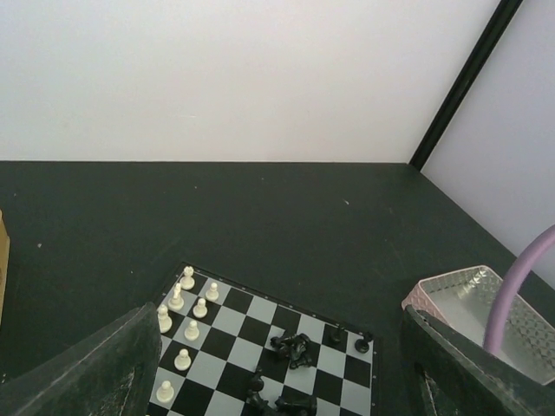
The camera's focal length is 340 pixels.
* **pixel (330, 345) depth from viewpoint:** 40.5 cm
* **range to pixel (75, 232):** 45.8 cm
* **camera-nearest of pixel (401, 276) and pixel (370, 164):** pixel (401, 276)
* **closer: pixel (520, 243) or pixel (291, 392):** pixel (291, 392)
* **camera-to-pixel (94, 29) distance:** 49.4 cm
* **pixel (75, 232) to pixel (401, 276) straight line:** 49.4 cm
